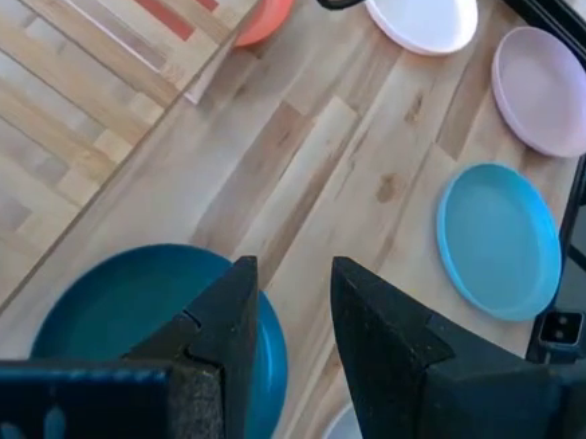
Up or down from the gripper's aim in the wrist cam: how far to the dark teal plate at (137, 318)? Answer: 6.1 in down.
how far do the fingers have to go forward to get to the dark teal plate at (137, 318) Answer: 8.0 in.
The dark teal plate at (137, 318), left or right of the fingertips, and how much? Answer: 4.4 in to the left.
